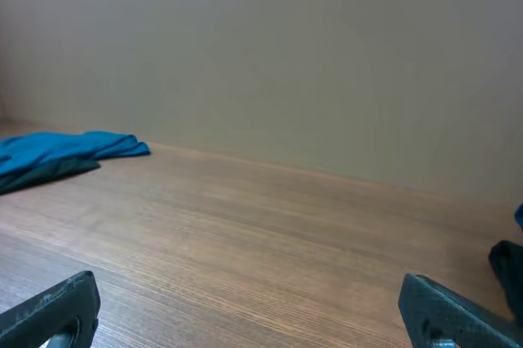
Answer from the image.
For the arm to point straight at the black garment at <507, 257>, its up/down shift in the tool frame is 6.9 in down.
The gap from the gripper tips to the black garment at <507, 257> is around 16.4 in.
